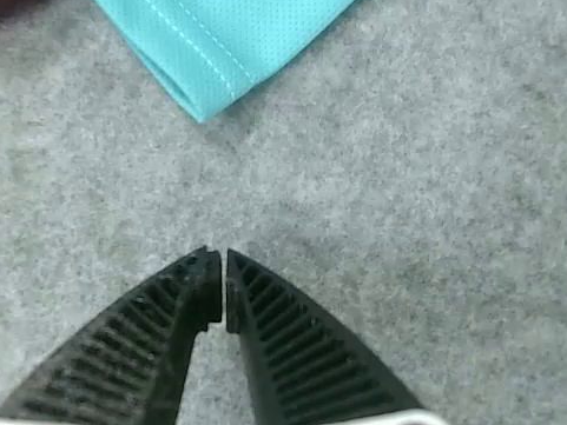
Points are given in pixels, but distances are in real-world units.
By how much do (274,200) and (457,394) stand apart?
66mm

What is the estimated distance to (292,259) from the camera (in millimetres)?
136

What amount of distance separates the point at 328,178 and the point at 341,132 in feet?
0.041

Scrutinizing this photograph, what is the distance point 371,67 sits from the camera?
0.139 metres

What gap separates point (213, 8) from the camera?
13.4 centimetres

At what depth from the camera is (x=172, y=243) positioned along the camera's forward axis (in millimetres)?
135

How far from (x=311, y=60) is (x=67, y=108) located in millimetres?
64

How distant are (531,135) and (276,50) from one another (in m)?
0.069

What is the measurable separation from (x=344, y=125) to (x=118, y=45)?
6.2 cm

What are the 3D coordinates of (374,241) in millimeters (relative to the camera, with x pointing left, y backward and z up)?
(-23, -138, -7)

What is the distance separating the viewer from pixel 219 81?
0.426 feet

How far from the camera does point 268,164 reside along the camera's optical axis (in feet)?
0.448

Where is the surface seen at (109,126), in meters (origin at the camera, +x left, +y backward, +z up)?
(0.045, -0.135, 0.022)

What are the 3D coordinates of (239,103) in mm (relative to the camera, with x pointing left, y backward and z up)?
(11, -137, 28)

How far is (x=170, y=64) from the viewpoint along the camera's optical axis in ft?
0.421

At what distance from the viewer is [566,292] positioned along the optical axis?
0.140 meters

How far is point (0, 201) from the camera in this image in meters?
0.133
